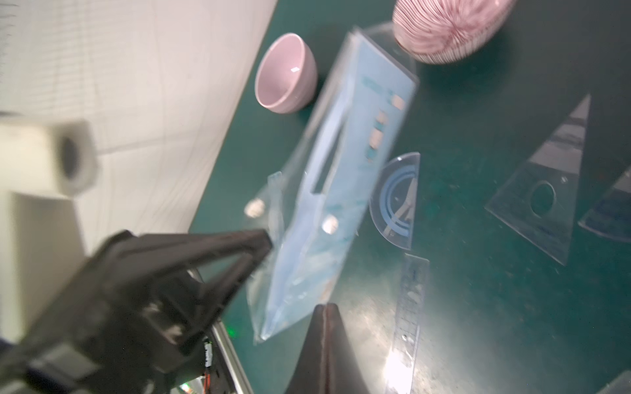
Is distance camera to pixel (x=217, y=131) smaller than 0.2 m? (yes/no)
no
How far away from the viewer does pixel (x=258, y=29) sit? Tell me briefly.
The image puts pixel (x=258, y=29) at a depth of 0.526 m.
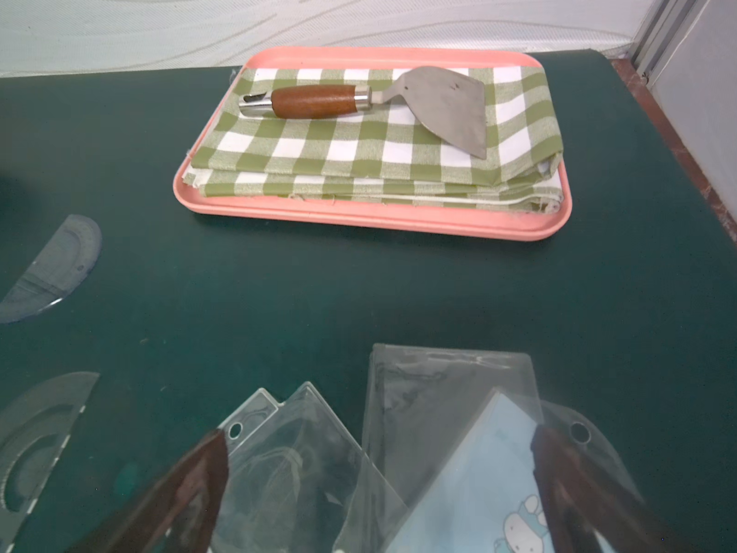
Is distance camera to pixel (x=484, y=296) smaller than 0.11 m? (yes/no)
no
How far away from the viewer does pixel (x=148, y=34) sit? Tell me briefly.
The image puts pixel (x=148, y=34) at a depth of 0.378 m.
